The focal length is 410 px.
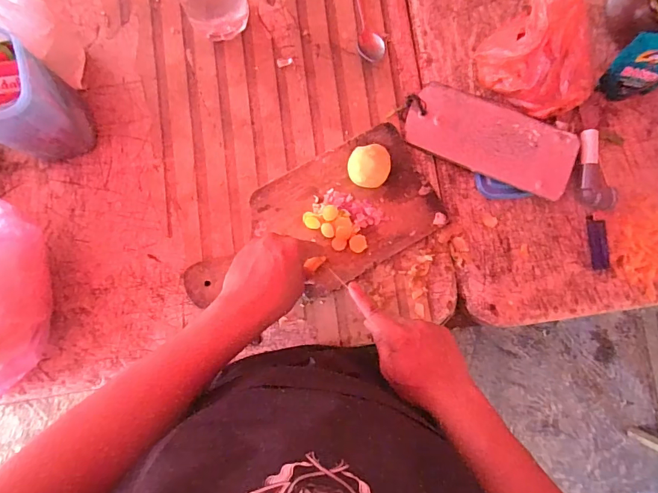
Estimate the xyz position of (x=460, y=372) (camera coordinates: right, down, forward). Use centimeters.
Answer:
(13.9, 13.2, 43.2)

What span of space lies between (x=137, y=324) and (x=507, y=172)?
1.731 feet

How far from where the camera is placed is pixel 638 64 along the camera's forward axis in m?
0.512

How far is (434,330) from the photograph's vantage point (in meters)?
0.460

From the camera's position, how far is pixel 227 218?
0.563 m

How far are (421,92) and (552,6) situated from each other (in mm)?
181

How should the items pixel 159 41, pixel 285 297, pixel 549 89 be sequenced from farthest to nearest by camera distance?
1. pixel 159 41
2. pixel 549 89
3. pixel 285 297

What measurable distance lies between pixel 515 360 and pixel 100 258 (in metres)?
1.235

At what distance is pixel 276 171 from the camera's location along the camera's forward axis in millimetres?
570

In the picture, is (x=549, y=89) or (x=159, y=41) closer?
(x=549, y=89)

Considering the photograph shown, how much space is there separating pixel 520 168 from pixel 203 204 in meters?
0.433

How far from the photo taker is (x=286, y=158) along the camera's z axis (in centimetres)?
57.2

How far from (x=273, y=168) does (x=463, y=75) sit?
0.307 meters

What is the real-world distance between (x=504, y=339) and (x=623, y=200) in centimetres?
87.0

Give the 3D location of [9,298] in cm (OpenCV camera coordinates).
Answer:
(-33.9, 5.5, 45.7)

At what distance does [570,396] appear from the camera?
1319 mm

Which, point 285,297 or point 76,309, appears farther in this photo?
point 76,309

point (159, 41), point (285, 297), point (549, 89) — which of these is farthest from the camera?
point (159, 41)

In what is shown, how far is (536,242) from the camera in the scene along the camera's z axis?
0.559m

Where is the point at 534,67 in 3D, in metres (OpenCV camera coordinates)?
(0.270, -0.236, 0.529)

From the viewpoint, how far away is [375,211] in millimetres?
547

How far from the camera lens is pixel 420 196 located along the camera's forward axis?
0.553 metres
